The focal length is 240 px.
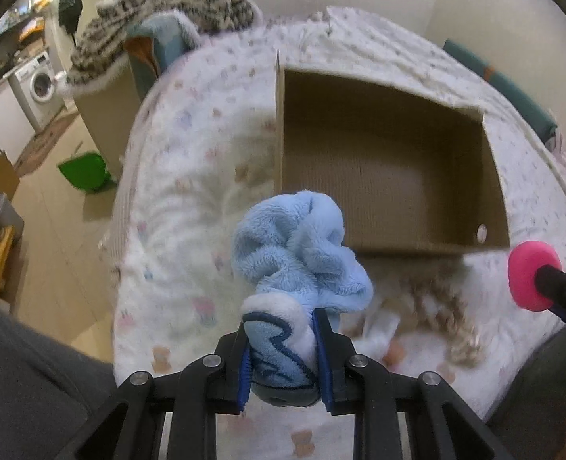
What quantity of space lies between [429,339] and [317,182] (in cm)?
22.9

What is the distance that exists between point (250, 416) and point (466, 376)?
23.0 centimetres

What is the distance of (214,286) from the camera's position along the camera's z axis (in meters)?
0.232

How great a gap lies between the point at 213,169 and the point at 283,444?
1.057ft

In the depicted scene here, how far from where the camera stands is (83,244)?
0.782 metres

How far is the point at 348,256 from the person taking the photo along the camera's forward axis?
12.6 cm

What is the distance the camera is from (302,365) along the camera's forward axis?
9.0 centimetres

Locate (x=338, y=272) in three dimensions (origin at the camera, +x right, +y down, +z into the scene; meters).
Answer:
(0.029, 0.022, 0.122)

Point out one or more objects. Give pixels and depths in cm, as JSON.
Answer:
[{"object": "bedspread", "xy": [177, 178], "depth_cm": 28.9}, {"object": "open cardboard box", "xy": [387, 166], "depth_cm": 31.2}, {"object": "fluffy pale-blue plush sock", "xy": [299, 258], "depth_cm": 12.3}]

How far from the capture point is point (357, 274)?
5.08 inches

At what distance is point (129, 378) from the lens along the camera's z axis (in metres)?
0.063

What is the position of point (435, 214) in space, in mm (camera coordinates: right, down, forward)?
(218, -26, 302)

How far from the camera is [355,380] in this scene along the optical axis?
0.232 ft

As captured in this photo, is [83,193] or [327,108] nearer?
[327,108]

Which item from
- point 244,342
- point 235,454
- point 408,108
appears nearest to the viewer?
point 244,342

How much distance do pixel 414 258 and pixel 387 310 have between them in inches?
3.31

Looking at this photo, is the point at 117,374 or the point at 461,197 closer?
the point at 117,374

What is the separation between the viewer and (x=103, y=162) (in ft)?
2.620
